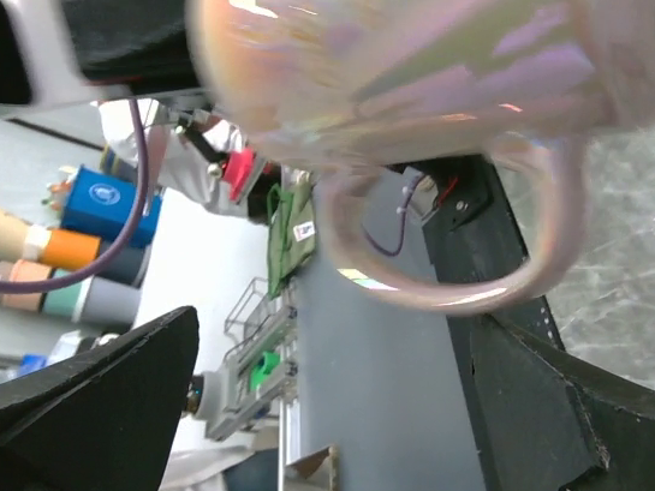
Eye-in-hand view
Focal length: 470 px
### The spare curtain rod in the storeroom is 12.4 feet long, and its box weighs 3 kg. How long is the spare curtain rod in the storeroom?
12.4 feet

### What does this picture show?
A shiny, pinkish iridescent mug is close to the camera between dark gripper fingers, with a grey surface, a green fabric item and assorted colourful objects behind it.

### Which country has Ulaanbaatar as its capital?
Ulaanbaatar is the capital of Mongolia.

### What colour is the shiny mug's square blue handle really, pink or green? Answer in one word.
Pink

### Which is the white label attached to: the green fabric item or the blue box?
The white label is on the green fabric item.

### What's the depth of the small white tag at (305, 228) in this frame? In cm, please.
Around 96.2 cm

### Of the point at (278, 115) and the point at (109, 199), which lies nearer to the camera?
The point at (278, 115)

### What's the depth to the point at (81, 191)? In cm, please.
Around 268.5 cm

